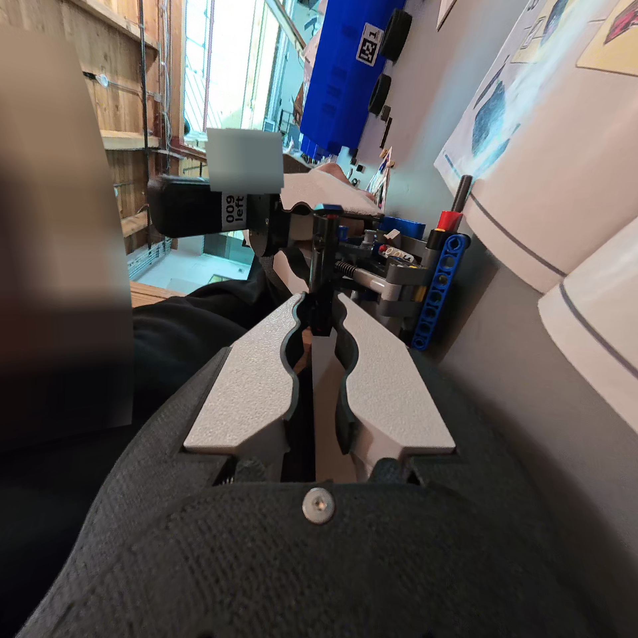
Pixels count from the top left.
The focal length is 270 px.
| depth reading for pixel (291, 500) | 50 millimeters |
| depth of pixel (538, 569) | 44 millimeters |
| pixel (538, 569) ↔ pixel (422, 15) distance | 449 millimeters |
